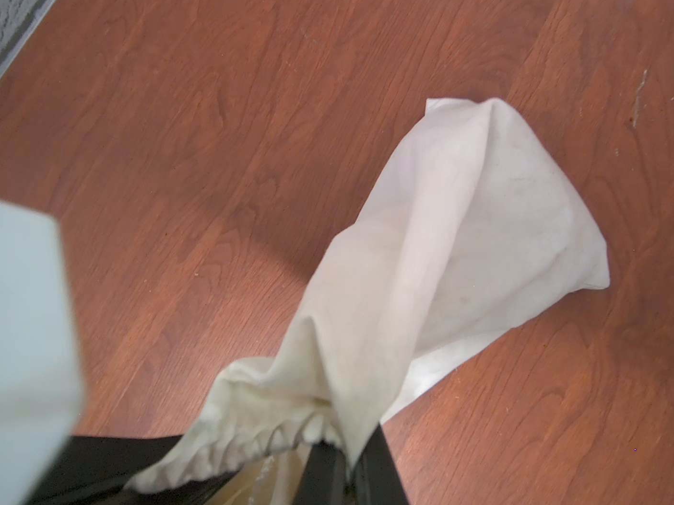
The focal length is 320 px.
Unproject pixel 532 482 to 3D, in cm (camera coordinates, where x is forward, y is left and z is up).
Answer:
(24.2, -14.8, -16.1)

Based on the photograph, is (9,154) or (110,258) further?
(9,154)

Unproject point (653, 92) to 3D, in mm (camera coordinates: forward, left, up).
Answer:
(265, -278, 131)

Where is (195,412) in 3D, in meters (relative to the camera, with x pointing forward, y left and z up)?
(0.293, 0.123, -0.130)

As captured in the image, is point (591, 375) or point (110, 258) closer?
point (591, 375)

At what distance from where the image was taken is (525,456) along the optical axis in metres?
0.245

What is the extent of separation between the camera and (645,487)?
9.06 inches

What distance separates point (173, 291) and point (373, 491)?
0.293 meters

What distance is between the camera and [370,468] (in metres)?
0.072

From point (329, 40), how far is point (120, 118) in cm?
23.5

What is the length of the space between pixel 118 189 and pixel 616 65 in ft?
1.604

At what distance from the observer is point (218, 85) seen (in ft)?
1.105

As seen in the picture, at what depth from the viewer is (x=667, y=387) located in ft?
0.772

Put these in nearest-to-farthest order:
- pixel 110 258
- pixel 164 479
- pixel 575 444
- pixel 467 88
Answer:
pixel 164 479 → pixel 575 444 → pixel 467 88 → pixel 110 258

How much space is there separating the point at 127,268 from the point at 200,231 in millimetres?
79

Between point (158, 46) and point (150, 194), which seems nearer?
point (150, 194)

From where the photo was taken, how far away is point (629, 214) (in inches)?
10.05

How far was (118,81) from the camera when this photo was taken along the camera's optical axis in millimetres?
359

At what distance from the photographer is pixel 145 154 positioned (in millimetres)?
339

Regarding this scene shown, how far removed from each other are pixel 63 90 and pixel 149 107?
113 millimetres

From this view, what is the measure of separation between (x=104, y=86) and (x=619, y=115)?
516 mm

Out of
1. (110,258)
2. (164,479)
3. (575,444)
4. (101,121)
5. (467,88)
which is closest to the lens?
(164,479)

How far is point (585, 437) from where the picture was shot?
0.240 meters
